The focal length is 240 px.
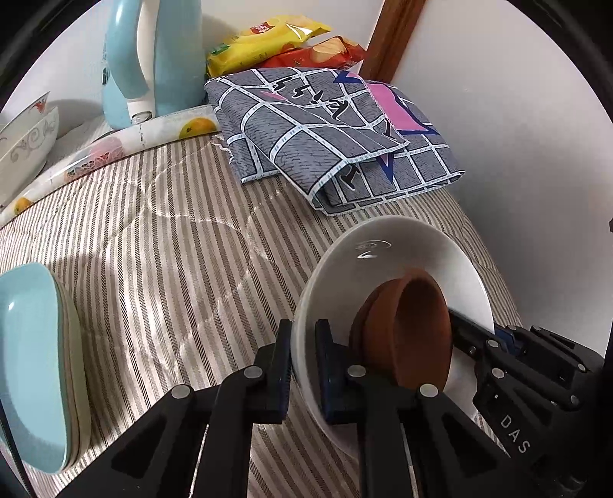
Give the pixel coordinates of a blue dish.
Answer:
[33,364]

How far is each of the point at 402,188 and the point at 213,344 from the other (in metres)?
0.225

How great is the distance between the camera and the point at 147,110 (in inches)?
6.63

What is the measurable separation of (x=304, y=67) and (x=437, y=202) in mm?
219

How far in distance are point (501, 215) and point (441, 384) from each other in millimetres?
356

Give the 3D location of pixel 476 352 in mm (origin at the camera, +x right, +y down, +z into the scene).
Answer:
(95, 47, 96)

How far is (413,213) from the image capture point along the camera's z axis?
220 millimetres

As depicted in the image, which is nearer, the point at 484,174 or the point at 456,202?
the point at 456,202

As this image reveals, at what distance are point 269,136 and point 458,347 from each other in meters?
0.182

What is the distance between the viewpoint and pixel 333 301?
0.119 metres

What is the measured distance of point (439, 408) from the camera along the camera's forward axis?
0.176ft

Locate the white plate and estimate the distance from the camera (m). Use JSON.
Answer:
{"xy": [387, 261], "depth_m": 0.131}

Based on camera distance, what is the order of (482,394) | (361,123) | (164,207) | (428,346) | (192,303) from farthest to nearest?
(361,123) → (164,207) → (192,303) → (428,346) → (482,394)

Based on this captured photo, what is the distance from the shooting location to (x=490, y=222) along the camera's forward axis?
12.24 inches

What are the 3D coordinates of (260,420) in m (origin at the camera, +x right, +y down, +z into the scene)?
(-0.013, 0.049, 0.063)

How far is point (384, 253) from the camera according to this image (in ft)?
0.421

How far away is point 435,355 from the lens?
10.9 cm

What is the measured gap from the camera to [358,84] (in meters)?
0.203

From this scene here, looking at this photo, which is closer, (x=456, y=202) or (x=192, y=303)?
(x=192, y=303)
